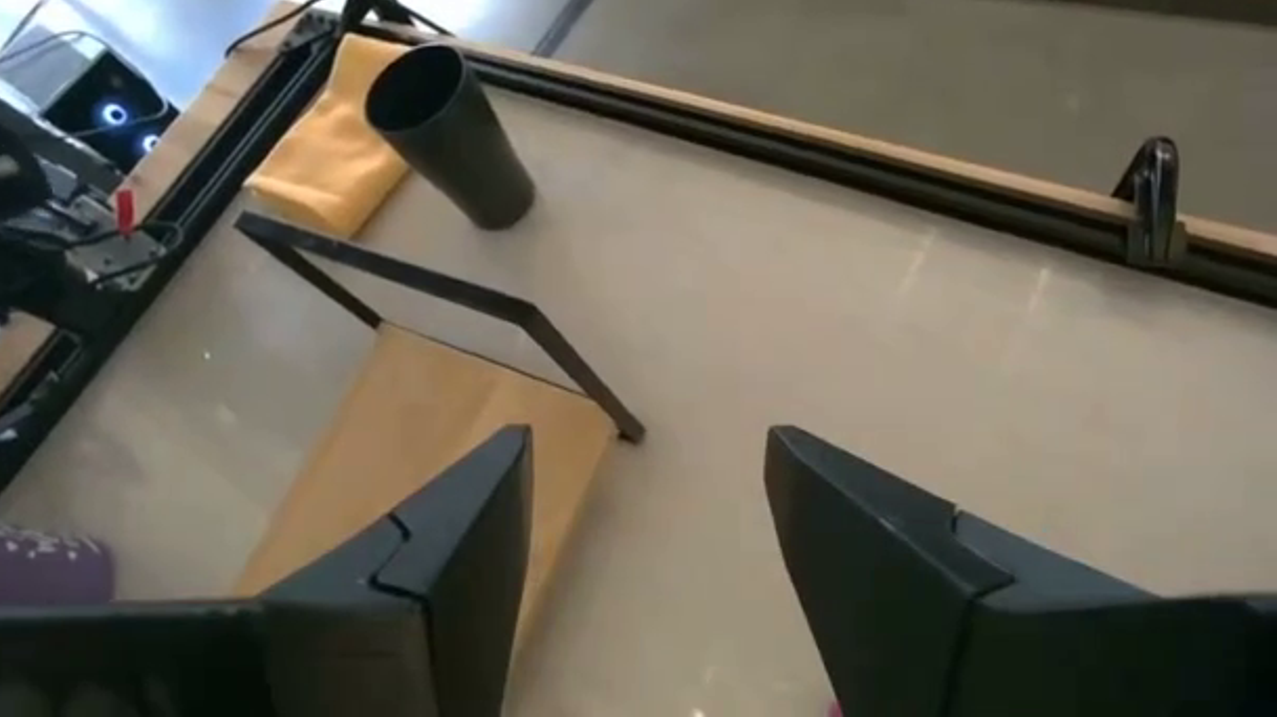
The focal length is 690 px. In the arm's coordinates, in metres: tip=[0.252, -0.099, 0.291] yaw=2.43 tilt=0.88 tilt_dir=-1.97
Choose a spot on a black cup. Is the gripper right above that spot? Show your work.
Black cup: pixel (464, 170)
Where the gripper would land: (823, 611)
Gap right in the image ≈ -0.196 m
Gap up in the image ≈ 0.285 m
Image right, in the arm's axes = (cos(yaw), sin(yaw)) = (cos(2.43), sin(2.43)) = (-0.757, 0.653)
Image up, in the arm's axes = (-sin(yaw), cos(yaw)) = (-0.653, -0.757)
Move = gap right × image right + gap up × image up = -0.196 × (-0.757, 0.653) + 0.285 × (-0.653, -0.757) = (-0.038, -0.344) m
Target = tip + move = (0.252, -0.099) + (-0.038, -0.344) = (0.214, -0.443) m
Distance to move = √((-0.038)² + (-0.344)²) = 0.346 m
Lined up (within 0.02 m)? 0.346 ≥ 0.02, so no
